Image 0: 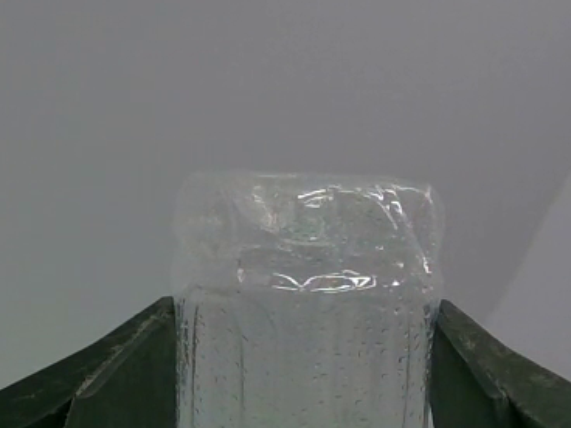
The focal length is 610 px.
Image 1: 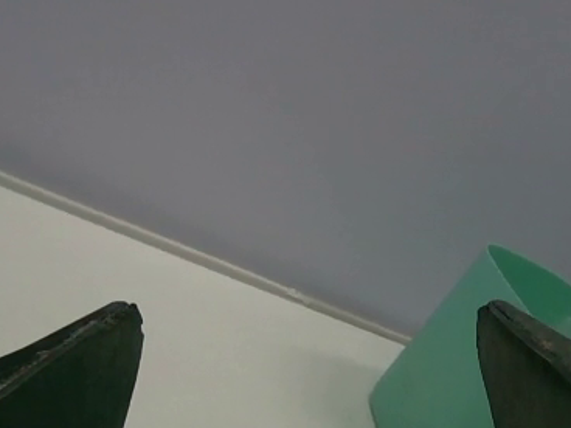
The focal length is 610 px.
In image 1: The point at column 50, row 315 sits 24.1 inches from the camera.
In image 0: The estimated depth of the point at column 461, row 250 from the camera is 21.7 inches.
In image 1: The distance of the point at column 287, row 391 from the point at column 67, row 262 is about 11.4 inches.
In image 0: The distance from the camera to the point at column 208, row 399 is 5.6 inches.
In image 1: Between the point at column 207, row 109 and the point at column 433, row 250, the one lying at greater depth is the point at column 433, row 250.
